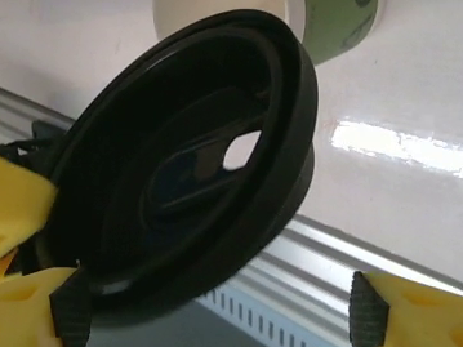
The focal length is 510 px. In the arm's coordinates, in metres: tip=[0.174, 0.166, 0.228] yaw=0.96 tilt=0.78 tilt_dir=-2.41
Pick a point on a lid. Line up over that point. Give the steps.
Lid: at (191, 169)
Spot straight below the gripper: (258, 266)
Gap right in the image ≈ -0.048 m
Gap up in the image ≈ -0.002 m
Image right, in the arm's axes = (cos(yaw), sin(yaw)) = (cos(0.96), sin(0.96)) = (0.574, 0.819)
Image up, in the arm's axes = (-sin(yaw), cos(yaw)) = (-0.819, 0.574)
Move = gap right · image right + gap up · image up = -0.048 · (0.574, 0.819) + (-0.002) · (-0.819, 0.574) = (-0.026, -0.040) m
New position = tip + move = (0.174, 0.166) + (-0.026, -0.040) = (0.148, 0.126) m
Distance to move = √((-0.026)² + (-0.040)²) = 0.048 m
Lined up already (within 0.02 m)? 0.048 ≥ 0.02, so no
